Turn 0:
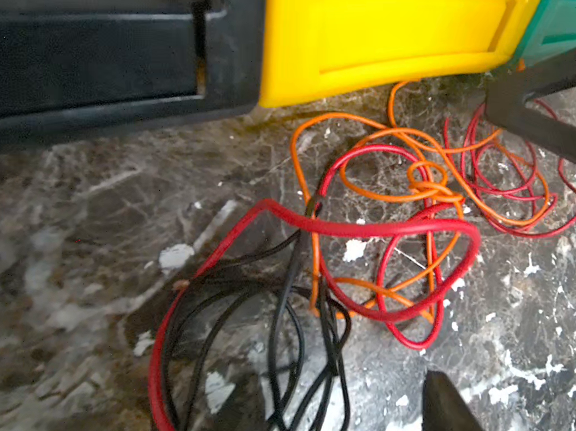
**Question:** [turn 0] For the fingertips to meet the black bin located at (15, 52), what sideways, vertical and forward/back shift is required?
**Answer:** 5.8 centimeters to the left, 7.7 centimeters up and 1.0 centimeters forward in the gripper frame.

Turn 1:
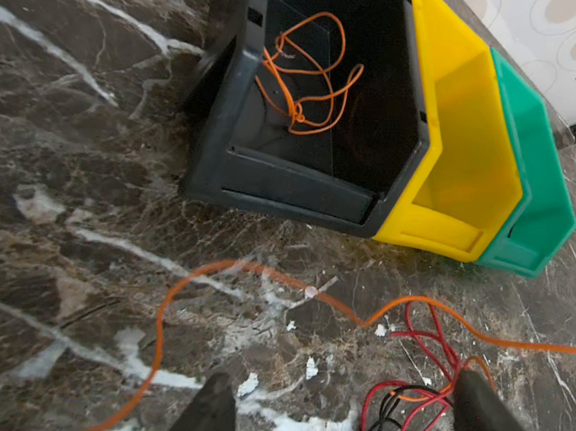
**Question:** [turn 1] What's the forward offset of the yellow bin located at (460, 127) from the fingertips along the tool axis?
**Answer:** Looks like 26.3 centimeters.

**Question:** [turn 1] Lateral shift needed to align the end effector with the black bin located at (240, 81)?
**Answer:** 3.9 centimeters to the left, more or less.

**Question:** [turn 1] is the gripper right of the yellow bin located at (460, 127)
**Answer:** Nope

